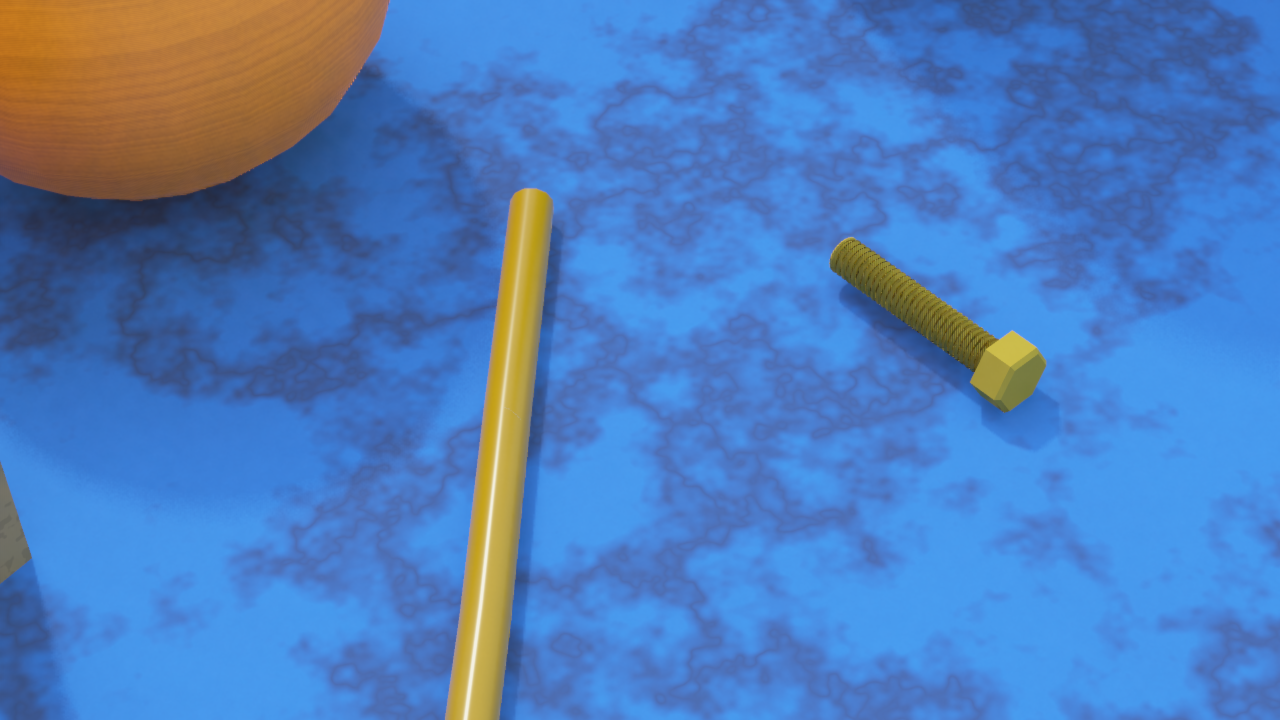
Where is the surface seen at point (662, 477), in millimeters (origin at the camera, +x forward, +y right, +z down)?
(326, 3, 16)

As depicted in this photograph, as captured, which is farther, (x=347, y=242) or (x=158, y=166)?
(x=347, y=242)

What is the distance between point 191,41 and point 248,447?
0.185 feet

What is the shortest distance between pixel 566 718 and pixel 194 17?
0.349 feet

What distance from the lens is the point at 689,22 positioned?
1.296ft

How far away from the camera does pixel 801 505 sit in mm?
322

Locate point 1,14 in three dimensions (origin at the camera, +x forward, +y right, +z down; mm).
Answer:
(318, -85, -46)

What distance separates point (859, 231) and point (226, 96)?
0.316 ft

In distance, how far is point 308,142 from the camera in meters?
0.376

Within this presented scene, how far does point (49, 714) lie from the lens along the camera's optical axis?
0.990 feet

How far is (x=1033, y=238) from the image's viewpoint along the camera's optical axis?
0.357 m

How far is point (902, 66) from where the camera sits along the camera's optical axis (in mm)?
386

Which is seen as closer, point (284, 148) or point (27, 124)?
point (27, 124)

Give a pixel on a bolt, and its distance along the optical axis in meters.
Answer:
(944, 326), 0.336 meters

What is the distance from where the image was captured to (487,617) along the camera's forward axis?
302mm

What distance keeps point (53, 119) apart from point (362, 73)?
0.071m

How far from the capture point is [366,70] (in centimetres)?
38.8
